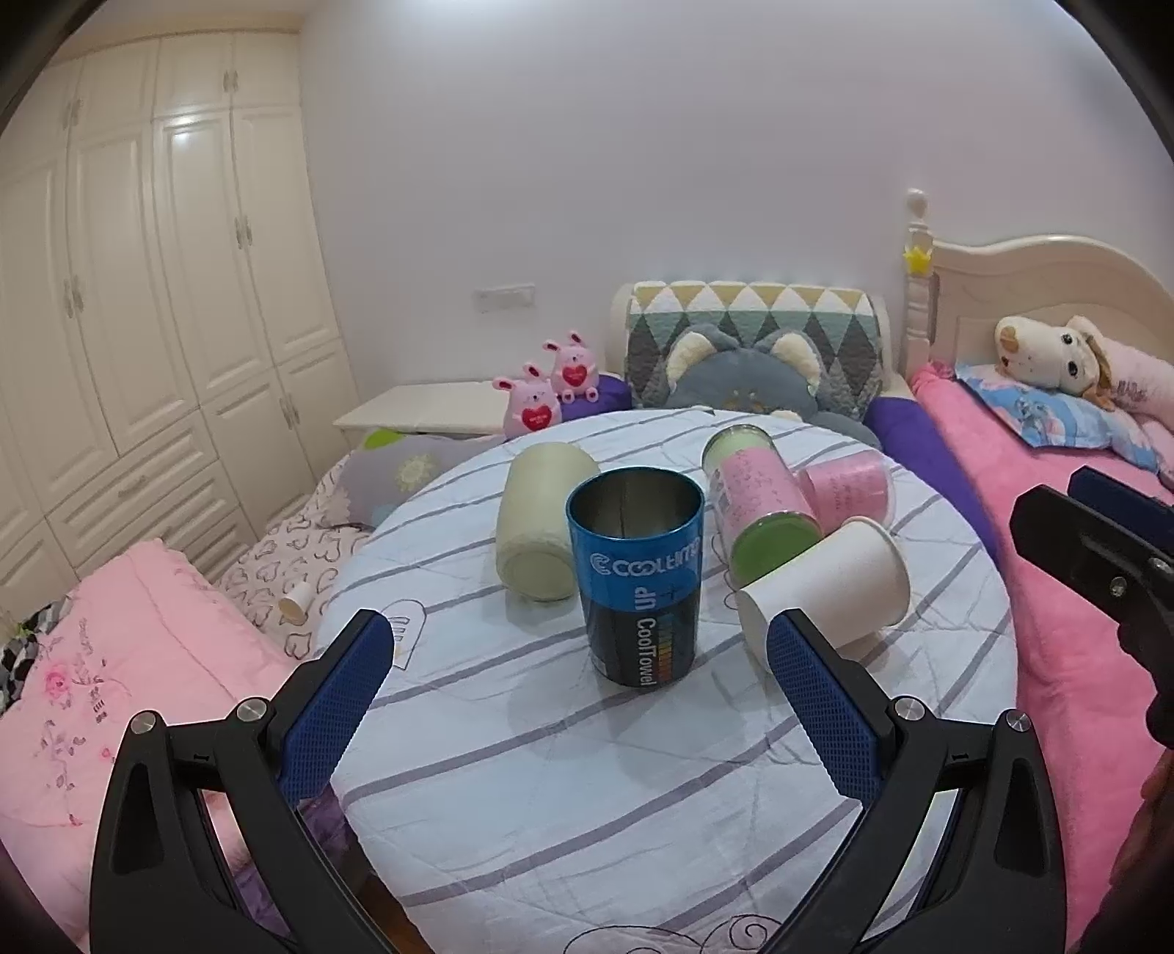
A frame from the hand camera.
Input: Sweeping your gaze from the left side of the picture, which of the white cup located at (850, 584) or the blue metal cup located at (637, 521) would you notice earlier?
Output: the blue metal cup
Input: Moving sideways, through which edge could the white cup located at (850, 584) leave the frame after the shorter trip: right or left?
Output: right
